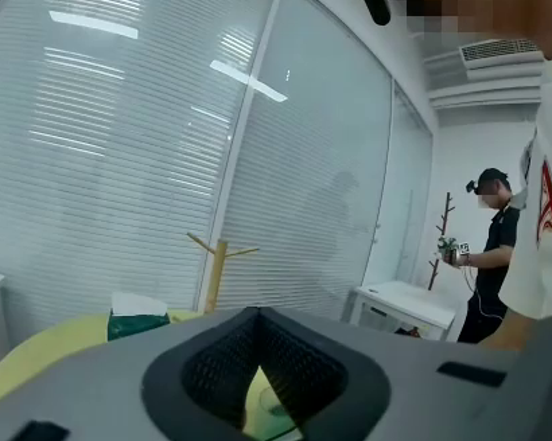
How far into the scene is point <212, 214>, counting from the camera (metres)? 0.712 m
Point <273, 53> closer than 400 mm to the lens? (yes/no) no
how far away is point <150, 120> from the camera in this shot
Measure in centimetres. 53.6 cm
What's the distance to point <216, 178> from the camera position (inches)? 27.5 in
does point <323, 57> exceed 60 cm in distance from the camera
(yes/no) yes
